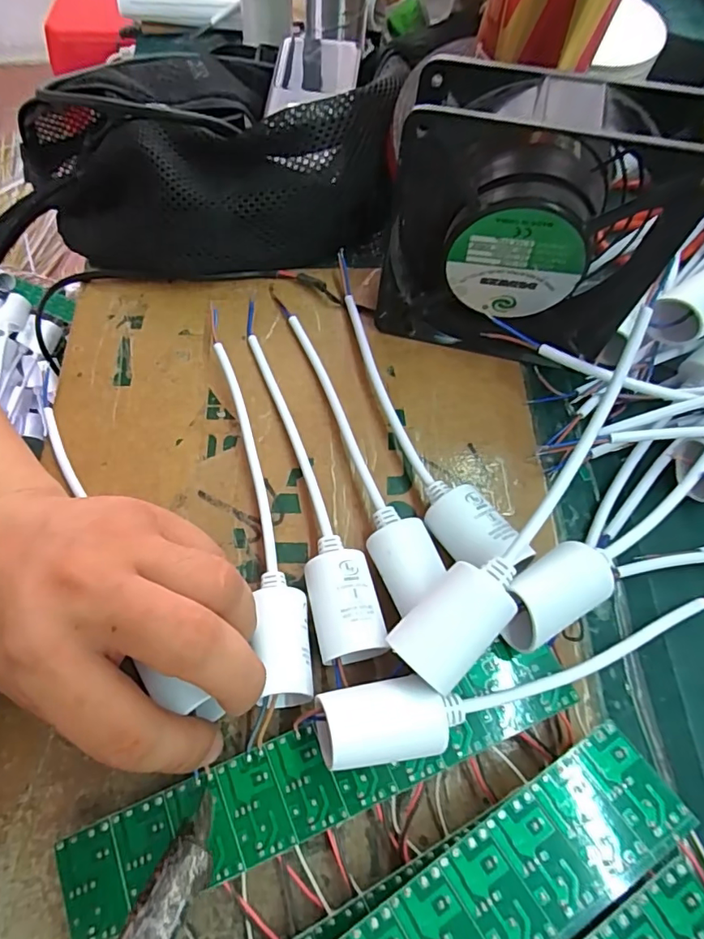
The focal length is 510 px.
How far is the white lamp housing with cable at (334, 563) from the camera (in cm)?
25.2
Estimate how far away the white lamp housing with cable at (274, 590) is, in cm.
24.7
